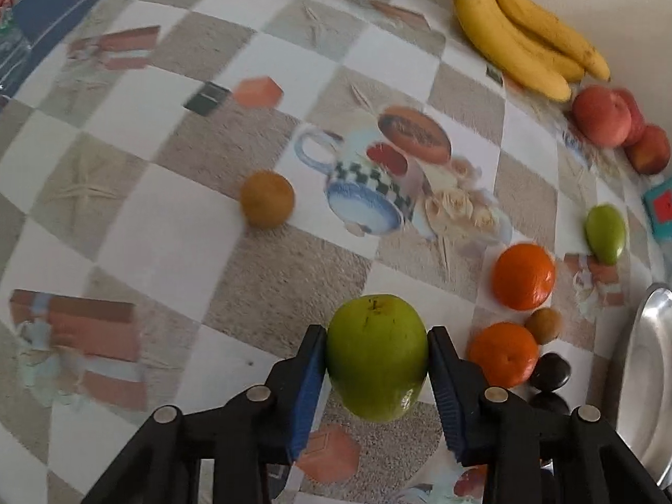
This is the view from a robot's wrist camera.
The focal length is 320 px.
The green fruit at (x=377, y=344) measures 3.6 cm across.
Between the small brown fruit at (x=267, y=196) and the green fruit at (x=377, y=344), the one closer to the camera is the green fruit.
The small brown fruit at (x=267, y=196) lies at a distance from the green fruit at (x=377, y=344) of about 8.0 cm.
